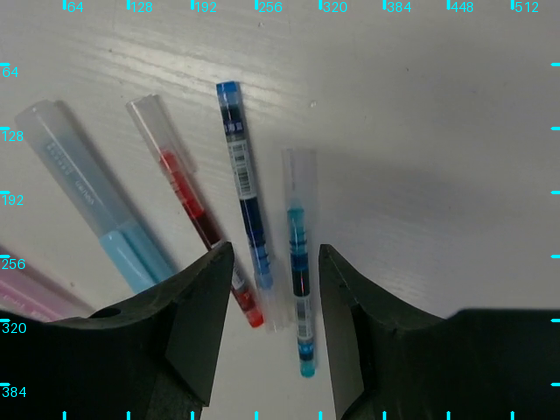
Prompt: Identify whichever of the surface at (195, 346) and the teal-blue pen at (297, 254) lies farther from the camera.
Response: Probably the teal-blue pen at (297, 254).

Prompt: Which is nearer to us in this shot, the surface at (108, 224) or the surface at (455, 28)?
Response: The surface at (455, 28) is the nearer one.

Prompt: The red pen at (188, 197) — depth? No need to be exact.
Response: Looks like 184 mm.

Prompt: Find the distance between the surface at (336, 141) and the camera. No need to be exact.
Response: I'd estimate 173 mm.

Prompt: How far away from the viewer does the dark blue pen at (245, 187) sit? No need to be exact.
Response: The dark blue pen at (245, 187) sits about 178 mm away.

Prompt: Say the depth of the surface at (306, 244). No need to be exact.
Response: About 192 mm.

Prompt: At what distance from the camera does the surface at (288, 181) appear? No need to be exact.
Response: 181 mm or so.

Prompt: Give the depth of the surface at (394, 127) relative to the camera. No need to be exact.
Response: Depth: 168 mm.

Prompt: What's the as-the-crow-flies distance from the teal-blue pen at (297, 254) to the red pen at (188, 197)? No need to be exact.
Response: approx 66 mm

